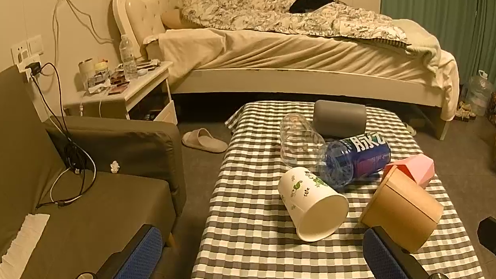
[request] Suppose someone mistakenly exchanged the positions of the white paper cup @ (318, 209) and the slipper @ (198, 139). Would the slipper end up on the right or left of the white paper cup from this camera's view?
[reply] right
[request] Dragging both straight at the camera, does the slipper reach it after the white paper cup?
[reply] yes
[request] If the blue bottle @ (349, 159) started tipping sideways toward the slipper, which side of the blue bottle @ (349, 159), right or left as the camera sees it, would need a brace?
[reply] left
[request] Suppose the blue bottle @ (349, 159) gets bumped leftward in the photo. Does that move it toward the centre?
[reply] yes
